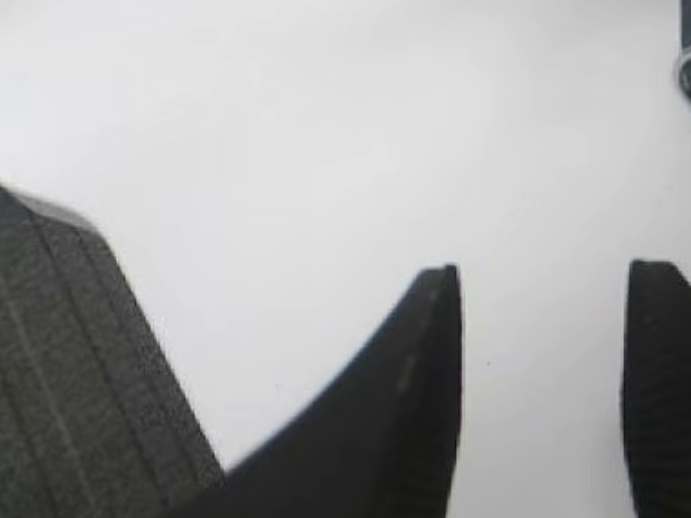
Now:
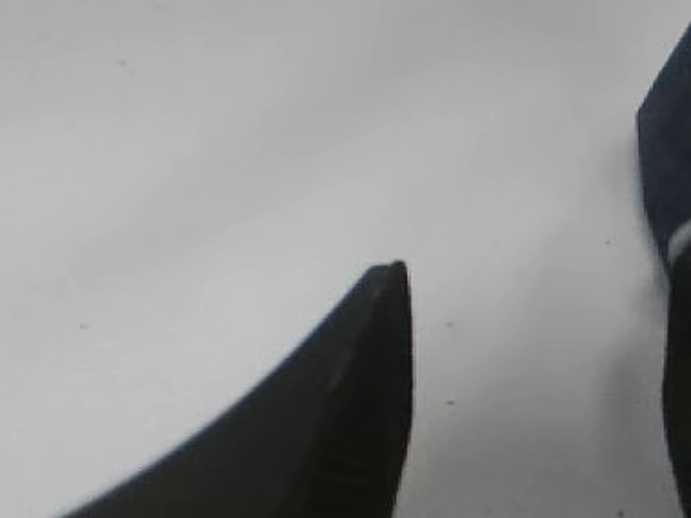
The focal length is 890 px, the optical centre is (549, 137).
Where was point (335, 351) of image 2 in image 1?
on the gripper
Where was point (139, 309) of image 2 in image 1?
[387, 65]
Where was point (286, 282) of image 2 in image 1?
[474, 59]
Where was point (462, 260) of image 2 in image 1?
[588, 56]
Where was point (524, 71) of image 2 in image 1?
out of view
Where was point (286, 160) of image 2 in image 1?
out of view
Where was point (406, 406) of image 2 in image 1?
on the gripper
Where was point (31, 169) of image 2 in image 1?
out of view
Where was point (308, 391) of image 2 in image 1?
on the gripper
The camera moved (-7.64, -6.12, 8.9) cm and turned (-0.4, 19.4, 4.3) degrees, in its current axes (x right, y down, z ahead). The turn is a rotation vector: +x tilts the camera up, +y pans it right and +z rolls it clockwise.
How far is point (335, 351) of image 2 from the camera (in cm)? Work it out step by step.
Same point in image 1: it moves with the camera, so can't triangulate
Depth by eye ≈ 9.2 cm
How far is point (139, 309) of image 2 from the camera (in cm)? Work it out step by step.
Same point in image 1: (387, 65)
Lens distortion: small
Corrected for the turn = (387, 65) rotated by (0.4, -19.4, -4.3) degrees = (35, 75)
Parallax in y = 75 - 309 = -234 px
Pixels from centre = 75 - 137 = -62 px
Depth = (focal length × move down - pixels from centre × move ahead) / parallax = (890 × (-6.12) - (-62) × 8.9) / (-234) = (-5446.8 - (-551.8)) / (-234) = -4895 / (-234) = 20.9 cm
